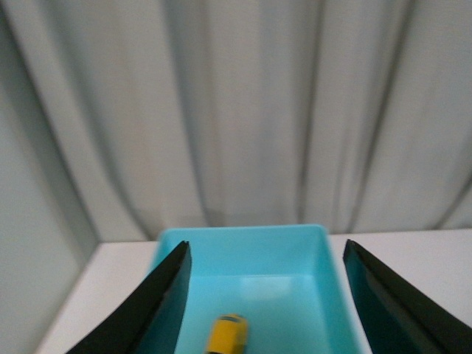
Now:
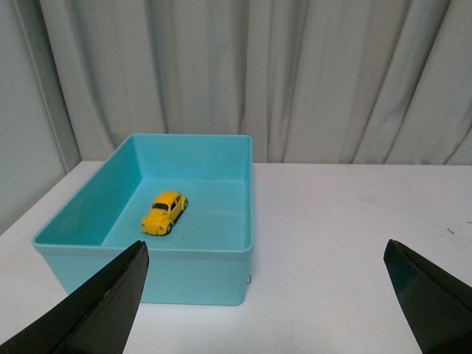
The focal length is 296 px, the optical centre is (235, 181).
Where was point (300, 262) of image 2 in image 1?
hidden
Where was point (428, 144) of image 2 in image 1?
out of view
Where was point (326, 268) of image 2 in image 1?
hidden
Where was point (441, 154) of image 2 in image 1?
out of view
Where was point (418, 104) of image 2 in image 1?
out of view
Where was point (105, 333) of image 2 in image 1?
on the gripper
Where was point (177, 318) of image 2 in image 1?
out of view
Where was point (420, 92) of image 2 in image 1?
out of view
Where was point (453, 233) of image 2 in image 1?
out of view
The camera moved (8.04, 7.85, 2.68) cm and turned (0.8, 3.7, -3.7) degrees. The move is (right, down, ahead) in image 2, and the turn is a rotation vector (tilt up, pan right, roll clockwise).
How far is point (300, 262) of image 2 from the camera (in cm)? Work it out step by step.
Same point in image 1: hidden, so can't triangulate
Depth ≈ 43.5 cm
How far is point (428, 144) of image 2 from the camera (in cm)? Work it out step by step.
Same point in image 1: out of view, so can't triangulate
Depth ≈ 63.7 cm
